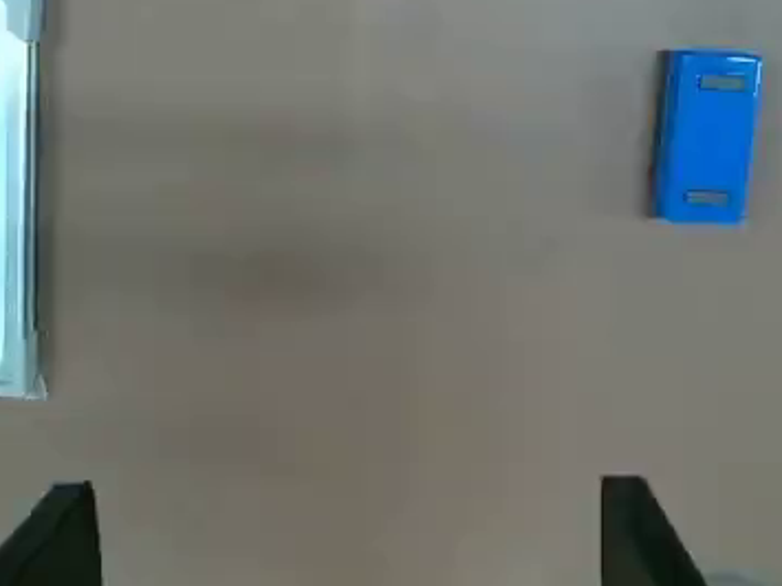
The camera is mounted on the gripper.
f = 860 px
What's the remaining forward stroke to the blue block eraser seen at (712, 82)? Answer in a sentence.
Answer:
In the gripper's forward direction, the gap from the tips to the blue block eraser seen at (712, 82) measures 38.0 centimetres.
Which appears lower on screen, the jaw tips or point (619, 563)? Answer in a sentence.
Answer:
In the picture, point (619, 563) appears lower than the jaw tips.
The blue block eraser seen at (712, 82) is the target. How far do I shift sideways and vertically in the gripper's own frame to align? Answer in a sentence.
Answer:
The alignment correction needed for the blue block eraser seen at (712, 82) in the gripper's own frame is 19.7 centimetres right and 7.4 centimetres up.
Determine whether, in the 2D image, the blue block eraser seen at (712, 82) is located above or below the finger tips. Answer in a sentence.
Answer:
In the 2D image, the blue block eraser seen at (712, 82) is above the finger tips.
